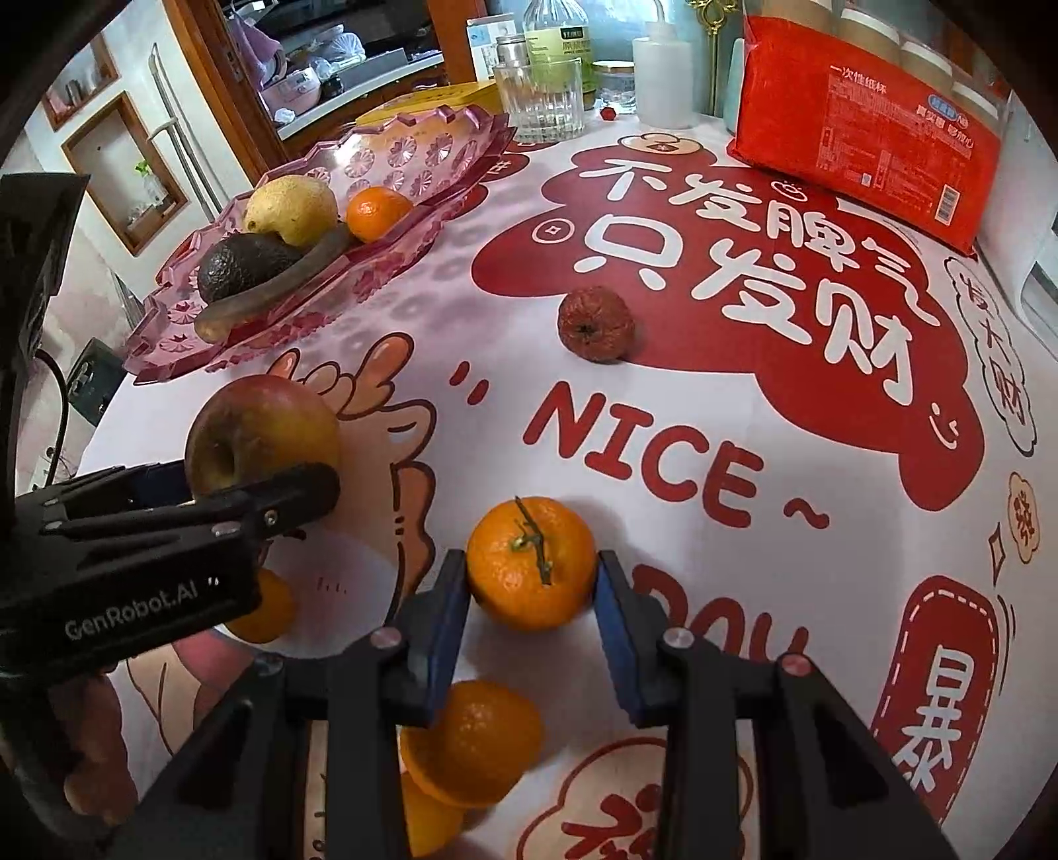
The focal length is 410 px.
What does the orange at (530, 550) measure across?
In reality, the orange at (530, 550) is 36 mm wide.
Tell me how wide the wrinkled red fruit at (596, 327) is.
The breadth of the wrinkled red fruit at (596, 327) is about 31 mm.
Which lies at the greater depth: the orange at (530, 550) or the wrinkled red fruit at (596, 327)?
For the orange at (530, 550) versus the wrinkled red fruit at (596, 327), the deeper object is the wrinkled red fruit.
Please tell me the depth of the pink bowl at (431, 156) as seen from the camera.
The camera is separated from the pink bowl at (431, 156) by 229 mm.
